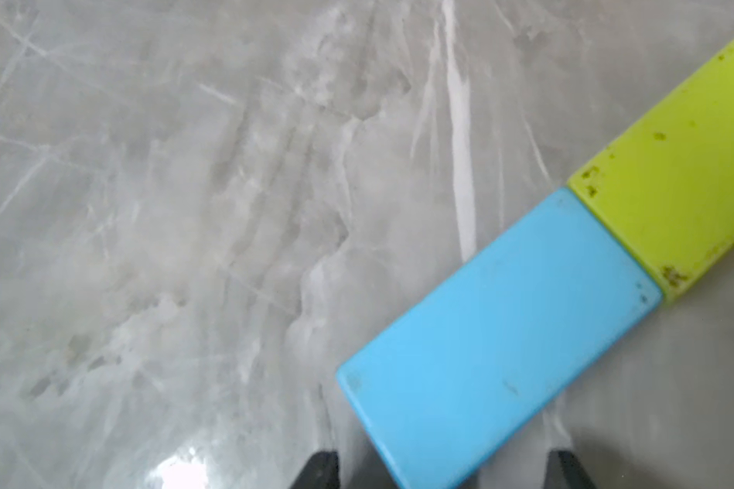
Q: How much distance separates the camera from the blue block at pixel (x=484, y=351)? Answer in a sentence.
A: The camera is separated from the blue block at pixel (x=484, y=351) by 4 in.
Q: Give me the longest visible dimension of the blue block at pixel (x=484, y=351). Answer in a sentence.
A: In the real world, the longest dimension of the blue block at pixel (x=484, y=351) is about 2 in.
